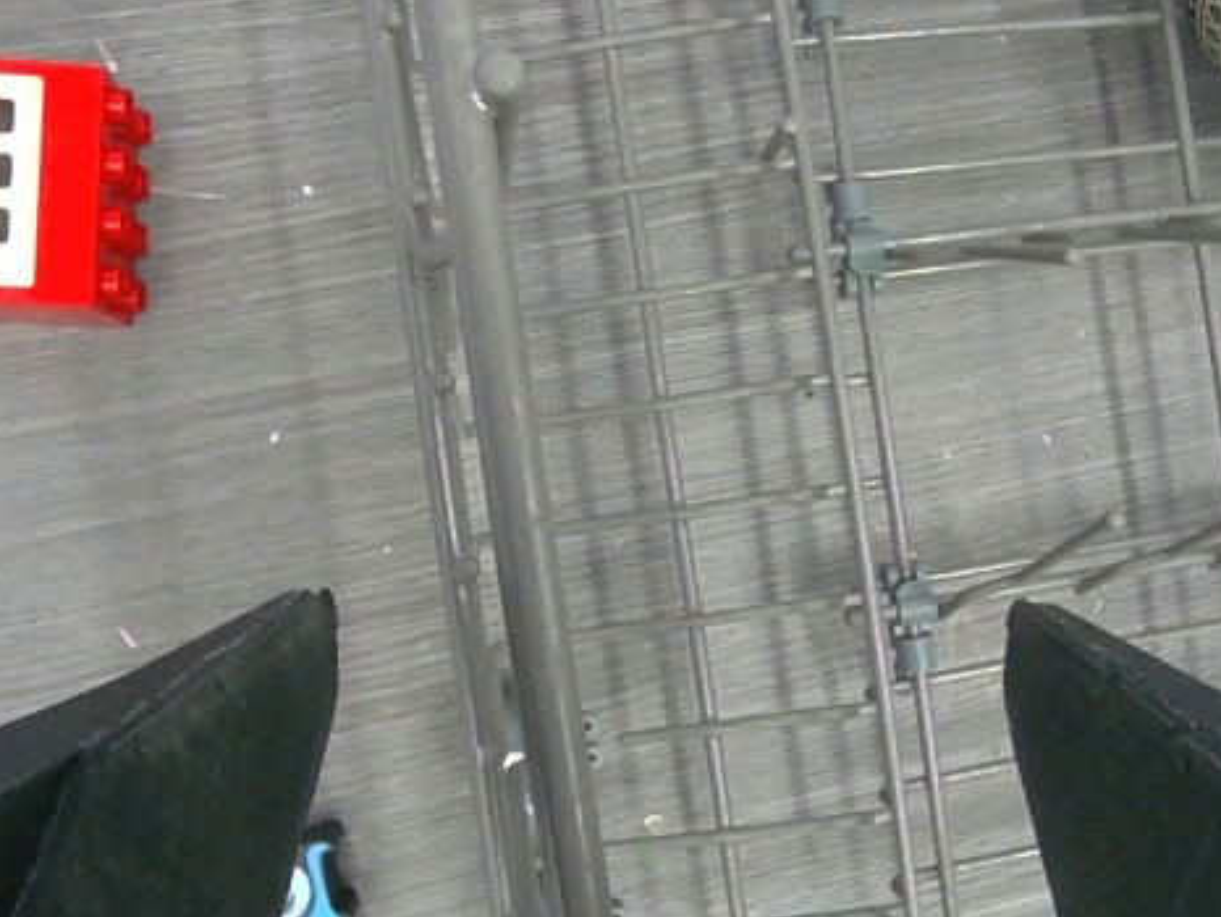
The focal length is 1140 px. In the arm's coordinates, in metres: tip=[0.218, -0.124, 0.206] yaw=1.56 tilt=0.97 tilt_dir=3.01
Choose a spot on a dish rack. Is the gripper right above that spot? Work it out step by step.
Dish rack: at (920, 323)
Where the gripper would land: (559, 598)
Offset right in the image ≈ 0.113 m
Offset up in the image ≈ 0.086 m
Image right, in the arm's axes = (cos(yaw), sin(yaw)) = (cos(1.56), sin(1.56)) = (0.011, 1.000)
Image up, in the arm's axes = (-sin(yaw), cos(yaw)) = (-1.000, 0.011)
Move = offset right × image right + offset up × image up = 0.113 × (0.011, 1.000) + 0.086 × (-1.000, 0.011) = (-0.085, 0.114) m
Goal = tip + move = (0.218, -0.124) + (-0.085, 0.114) = (0.133, -0.010) m
Length of the move = √((-0.085)² + 0.114²) = 0.142 m
Lined up (within 0.02 m)? 0.142 ≥ 0.02, so no
